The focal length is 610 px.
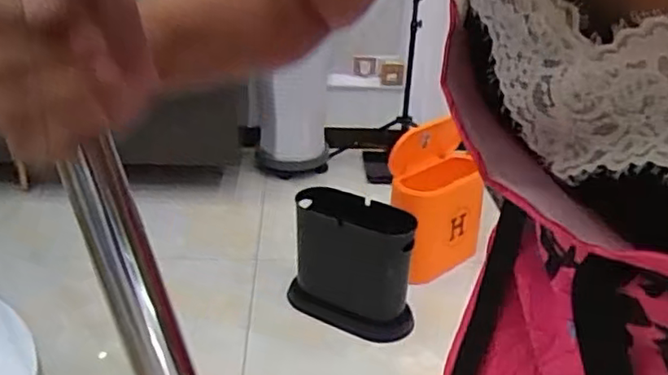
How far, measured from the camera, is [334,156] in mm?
2252

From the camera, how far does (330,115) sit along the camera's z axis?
2.22 meters

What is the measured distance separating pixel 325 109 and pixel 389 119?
255mm

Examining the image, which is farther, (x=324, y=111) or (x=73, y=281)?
(x=324, y=111)

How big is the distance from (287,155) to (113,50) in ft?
5.97

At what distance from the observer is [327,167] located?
7.274 feet

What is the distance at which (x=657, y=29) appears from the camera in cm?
20.7

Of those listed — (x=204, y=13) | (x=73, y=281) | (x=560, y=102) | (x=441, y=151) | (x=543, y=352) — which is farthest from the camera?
(x=441, y=151)

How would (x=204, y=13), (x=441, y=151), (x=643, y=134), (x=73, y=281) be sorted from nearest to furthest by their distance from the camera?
(x=643, y=134) → (x=204, y=13) → (x=73, y=281) → (x=441, y=151)

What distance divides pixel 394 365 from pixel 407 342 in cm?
7.0

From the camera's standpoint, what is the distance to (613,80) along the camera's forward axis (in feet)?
0.76

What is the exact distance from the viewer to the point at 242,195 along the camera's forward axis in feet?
6.41

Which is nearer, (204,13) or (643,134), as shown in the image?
(643,134)

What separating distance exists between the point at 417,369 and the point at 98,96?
52.11 inches

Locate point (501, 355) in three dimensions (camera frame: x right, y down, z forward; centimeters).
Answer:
(15.7, 15.7, 58.3)

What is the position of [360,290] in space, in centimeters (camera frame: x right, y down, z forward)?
(6.6, 25.5, 152.5)

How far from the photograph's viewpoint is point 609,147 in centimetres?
25.4

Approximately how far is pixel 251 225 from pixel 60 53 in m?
1.67

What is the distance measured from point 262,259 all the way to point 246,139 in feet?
1.64

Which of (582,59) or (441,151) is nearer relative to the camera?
(582,59)

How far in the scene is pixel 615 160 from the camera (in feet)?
0.81

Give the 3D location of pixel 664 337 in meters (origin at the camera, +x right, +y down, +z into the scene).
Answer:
(0.218, 0.099, 0.412)

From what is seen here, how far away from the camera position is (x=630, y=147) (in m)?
0.24
